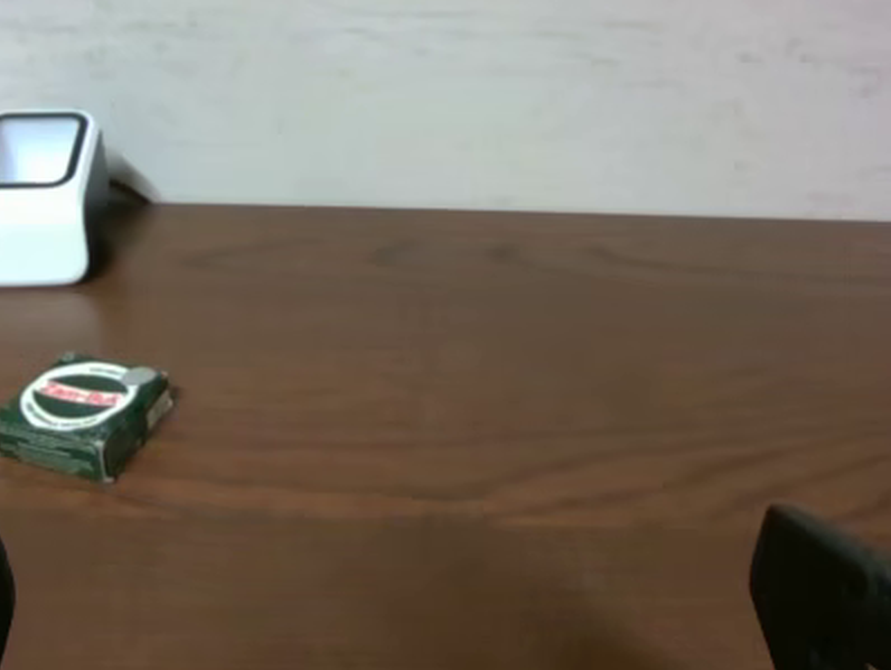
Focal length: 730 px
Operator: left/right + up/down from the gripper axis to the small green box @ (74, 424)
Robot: left by 13.5 cm, down by 10.8 cm
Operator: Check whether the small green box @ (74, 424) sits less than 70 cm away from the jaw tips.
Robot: yes
